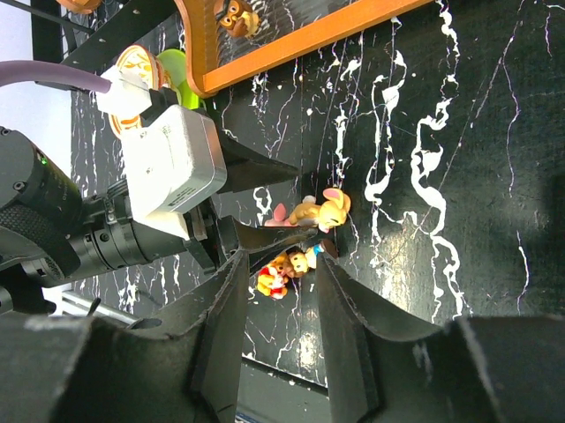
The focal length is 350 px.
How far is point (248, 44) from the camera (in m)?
0.376
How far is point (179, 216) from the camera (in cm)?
19.0
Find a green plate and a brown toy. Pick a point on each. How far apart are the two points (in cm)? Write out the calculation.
Green plate: pixel (173, 59), depth ≈ 44.0 cm
Brown toy: pixel (234, 15), depth ≈ 31.2 cm
Gap in the image plane ≈ 9.9 cm
Depth gap = 44.0 − 31.2 = 12.8 cm
Straight-line distance = √(gap in the image plane² + depth gap²) = √(9.9² + 12.8²) = 16.2 cm
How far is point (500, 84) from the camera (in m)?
0.228
